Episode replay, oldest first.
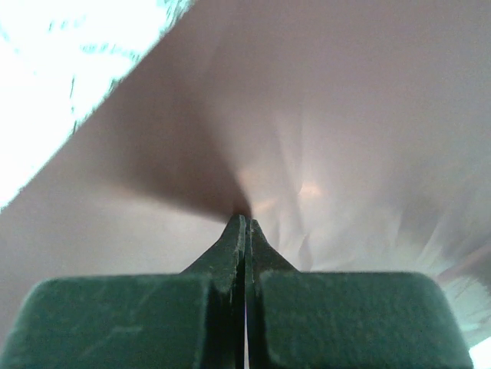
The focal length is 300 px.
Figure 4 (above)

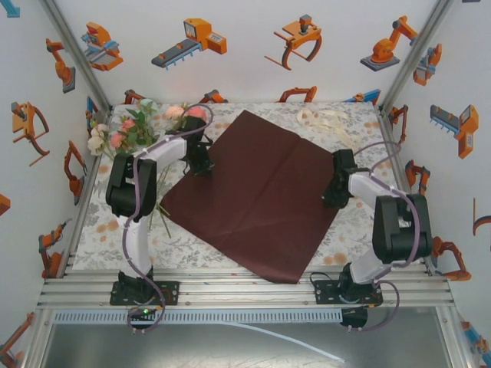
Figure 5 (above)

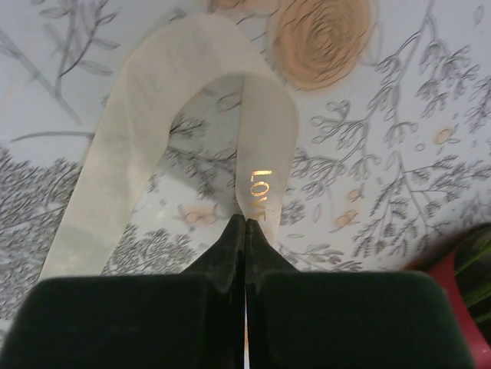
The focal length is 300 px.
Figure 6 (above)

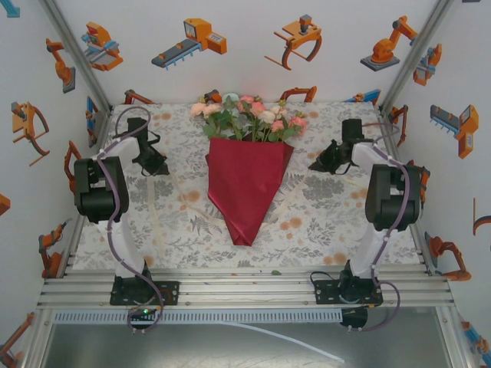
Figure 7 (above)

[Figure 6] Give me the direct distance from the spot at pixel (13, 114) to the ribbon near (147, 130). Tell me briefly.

Approximately 0.041 m.

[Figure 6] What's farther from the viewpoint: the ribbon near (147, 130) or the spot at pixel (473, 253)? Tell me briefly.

the spot at pixel (473, 253)

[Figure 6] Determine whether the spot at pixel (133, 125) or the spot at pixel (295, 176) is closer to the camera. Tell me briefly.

The spot at pixel (133, 125), it seems.

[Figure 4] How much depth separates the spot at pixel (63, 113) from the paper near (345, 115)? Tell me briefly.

Roughly 0.029 m farther from the camera.

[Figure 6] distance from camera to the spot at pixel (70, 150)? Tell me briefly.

Roughly 0.107 m from the viewpoint.

